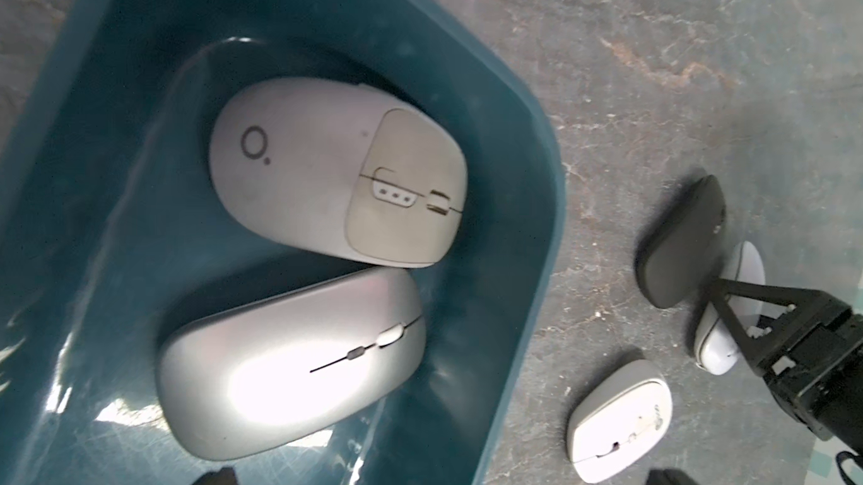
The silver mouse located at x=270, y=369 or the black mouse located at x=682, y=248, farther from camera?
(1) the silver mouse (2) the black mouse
2
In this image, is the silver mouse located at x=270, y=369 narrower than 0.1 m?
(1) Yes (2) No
1
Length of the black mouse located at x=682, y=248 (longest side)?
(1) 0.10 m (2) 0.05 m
1
